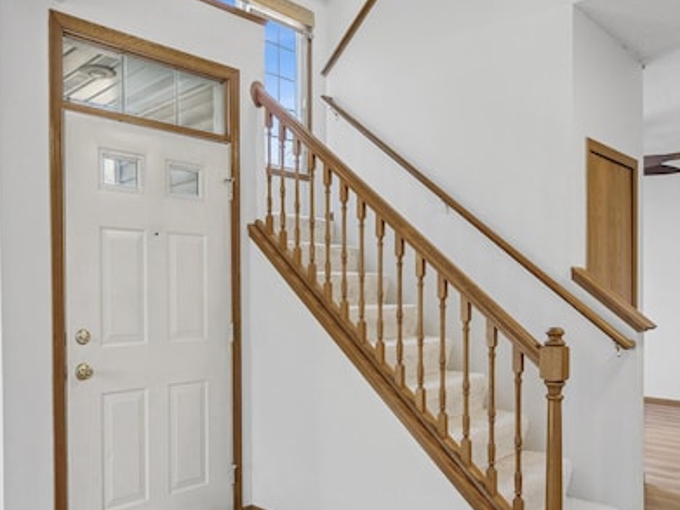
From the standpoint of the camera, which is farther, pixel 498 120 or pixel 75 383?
pixel 498 120

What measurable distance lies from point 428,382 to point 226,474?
1174 mm

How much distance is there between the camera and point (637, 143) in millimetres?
4059

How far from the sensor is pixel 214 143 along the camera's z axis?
3.18m

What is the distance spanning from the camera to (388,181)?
13.7 ft

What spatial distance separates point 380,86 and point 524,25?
1.06 m

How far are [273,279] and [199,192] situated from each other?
593 millimetres

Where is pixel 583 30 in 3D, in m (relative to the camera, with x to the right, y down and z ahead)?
(1.25, -1.16, 3.45)

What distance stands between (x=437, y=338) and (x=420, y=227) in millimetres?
729

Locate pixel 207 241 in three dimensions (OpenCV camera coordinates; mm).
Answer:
(-692, -71, 3120)

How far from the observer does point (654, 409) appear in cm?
669

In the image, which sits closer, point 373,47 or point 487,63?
point 487,63

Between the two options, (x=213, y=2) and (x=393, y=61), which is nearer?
(x=213, y=2)

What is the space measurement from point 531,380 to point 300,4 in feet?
11.1

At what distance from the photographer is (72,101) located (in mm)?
2629

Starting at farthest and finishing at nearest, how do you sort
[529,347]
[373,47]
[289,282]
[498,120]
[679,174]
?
[679,174]
[373,47]
[498,120]
[289,282]
[529,347]

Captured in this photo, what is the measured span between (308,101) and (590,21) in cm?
219

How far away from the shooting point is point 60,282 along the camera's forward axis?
248cm

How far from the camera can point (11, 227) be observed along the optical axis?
2349 millimetres

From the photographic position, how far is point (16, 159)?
2385 mm

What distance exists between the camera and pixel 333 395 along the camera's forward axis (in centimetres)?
287

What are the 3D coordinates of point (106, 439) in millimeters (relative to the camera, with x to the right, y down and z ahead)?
(-1066, 843, 2631)

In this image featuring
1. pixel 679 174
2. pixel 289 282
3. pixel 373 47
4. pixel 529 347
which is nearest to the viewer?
pixel 529 347
